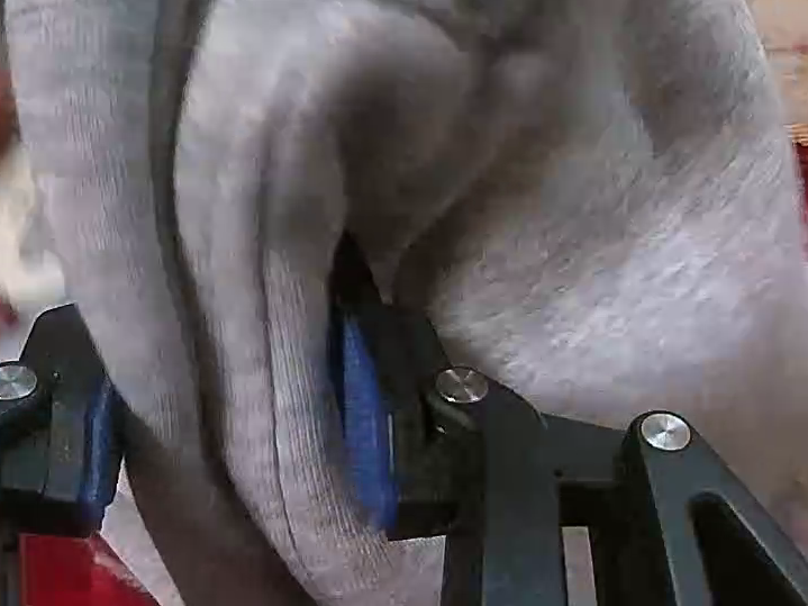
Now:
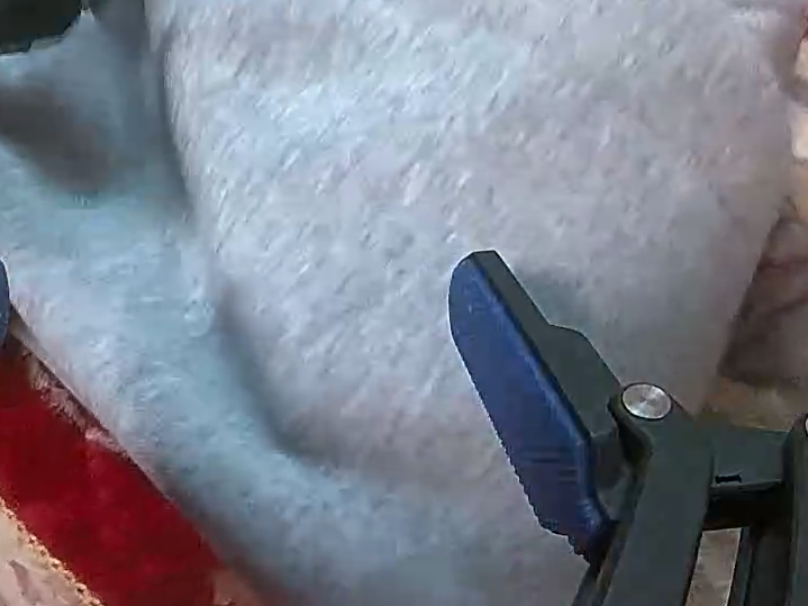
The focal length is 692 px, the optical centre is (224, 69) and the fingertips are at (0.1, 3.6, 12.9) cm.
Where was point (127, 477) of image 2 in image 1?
[133, 601]
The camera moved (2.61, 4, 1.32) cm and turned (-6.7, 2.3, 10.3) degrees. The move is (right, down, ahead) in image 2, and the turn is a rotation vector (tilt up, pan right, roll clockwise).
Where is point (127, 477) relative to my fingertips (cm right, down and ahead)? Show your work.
Same point in image 1: (133, 601)
Lens distortion: too large to triangulate
Estimated depth ≈ 22.7 cm
Right of the camera ≈ -3.6 cm
Down from the camera ≈ 15.4 cm
From the fingertips = (right, down, depth) - fingertips = (-3.6, 15.4, 22.7) - (0.1, 3.6, 12.9) = (-3.7, 11.8, 9.8) cm
Would closing now pinch that exact spot? no
